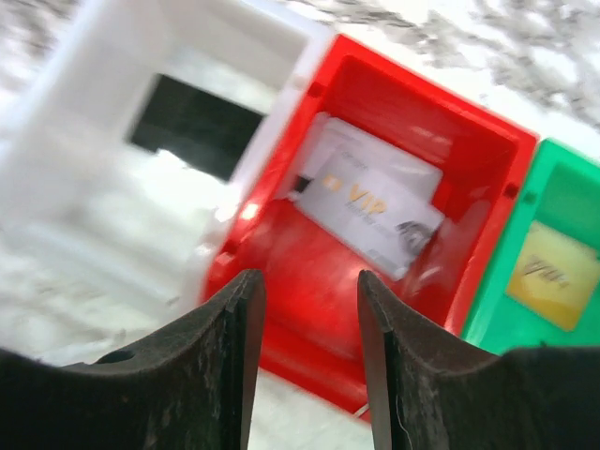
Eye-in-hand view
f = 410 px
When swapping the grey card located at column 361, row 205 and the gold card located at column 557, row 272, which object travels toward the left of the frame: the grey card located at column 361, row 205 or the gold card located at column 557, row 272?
the gold card
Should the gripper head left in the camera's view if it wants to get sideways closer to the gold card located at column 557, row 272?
no
